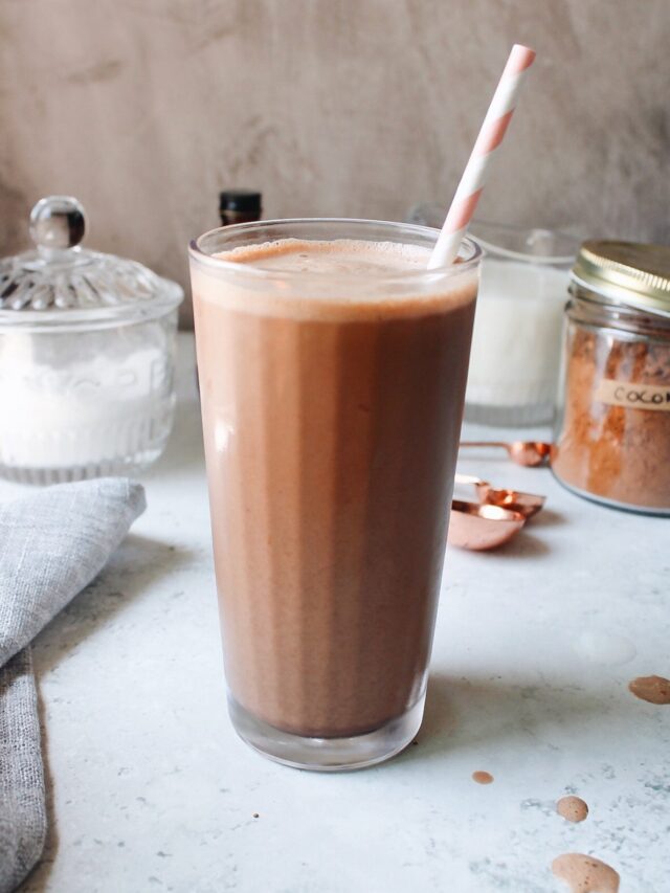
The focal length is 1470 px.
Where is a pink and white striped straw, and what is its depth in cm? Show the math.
Position in the image: (483, 156)
Edges: (430, 269), (525, 47)
Apparent span = √((525 - 430)² + (269 - 47)²) = 241 px
True span ≈ 6.4 cm
Depth = focal length × true span / apparent span = 1470 × 6.4 / 241 = 39.0 cm
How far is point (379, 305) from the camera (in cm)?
38.0
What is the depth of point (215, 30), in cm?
73.9
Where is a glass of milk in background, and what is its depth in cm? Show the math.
Position in the image: (515, 319)
Edges: (513, 227), (517, 424)
Apparent span = √((517 - 513)² + (424 - 227)²) = 197 px
True span ≈ 9.4 cm
Depth = focal length × true span / apparent span = 1470 × 9.4 / 197 = 70.1 cm
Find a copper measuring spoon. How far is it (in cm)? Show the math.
Position in the image: (517, 450)
Edges: (461, 441), (548, 454)
Apparent span = √((548 - 461)² + (454 - 441)²) = 88 px
True span ≈ 4.0 cm
Depth = focal length × true span / apparent span = 1470 × 4.0 / 88 = 66.8 cm
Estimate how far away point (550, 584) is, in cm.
54.2
